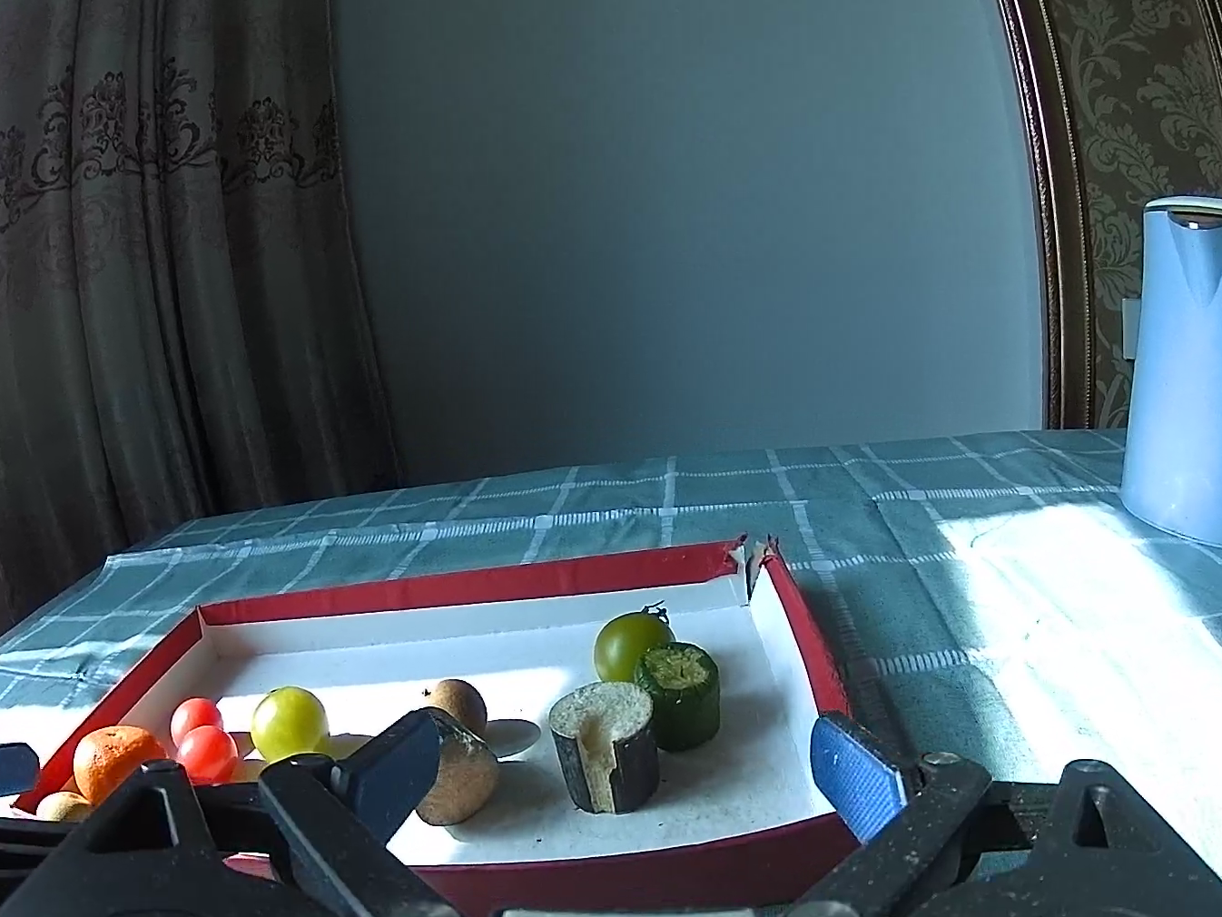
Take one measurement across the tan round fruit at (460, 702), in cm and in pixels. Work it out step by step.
Actual span ~ 2.4 cm
Endpoints: (434, 686), (487, 718)
Apparent span = sqrt((487 - 434)**2 + (718 - 686)**2) = 62 px
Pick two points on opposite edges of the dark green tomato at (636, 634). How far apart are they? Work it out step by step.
Actual span ~ 3.8 cm
Endpoints: (597, 674), (662, 609)
Apparent span = sqrt((662 - 597)**2 + (674 - 609)**2) = 92 px
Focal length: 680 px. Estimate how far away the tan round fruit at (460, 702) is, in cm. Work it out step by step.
Distance from the camera = focal length * actual span / apparent span = 680 * 2.4 / 62 = 26.3 cm
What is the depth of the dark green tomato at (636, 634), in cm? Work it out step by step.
Distance from the camera = focal length * actual span / apparent span = 680 * 3.8 / 92 = 28.1 cm
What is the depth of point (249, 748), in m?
0.26
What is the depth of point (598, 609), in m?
0.34
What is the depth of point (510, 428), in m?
1.27
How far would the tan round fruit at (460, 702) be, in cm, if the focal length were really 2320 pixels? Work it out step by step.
Distance from the camera = focal length * actual span / apparent span = 2320 * 2.4 / 62 = 89.8 cm
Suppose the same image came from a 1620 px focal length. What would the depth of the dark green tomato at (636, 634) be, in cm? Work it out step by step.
Distance from the camera = focal length * actual span / apparent span = 1620 * 3.8 / 92 = 66.9 cm
